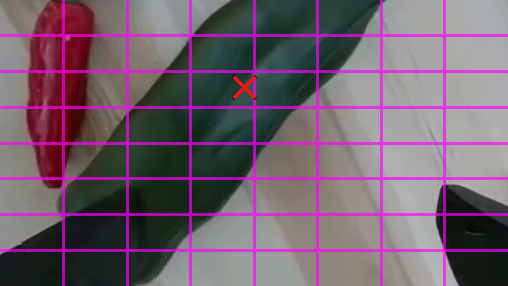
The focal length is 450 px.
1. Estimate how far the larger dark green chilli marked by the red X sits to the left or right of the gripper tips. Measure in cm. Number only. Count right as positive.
-1.3
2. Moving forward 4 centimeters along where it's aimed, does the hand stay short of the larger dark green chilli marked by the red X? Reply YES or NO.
NO
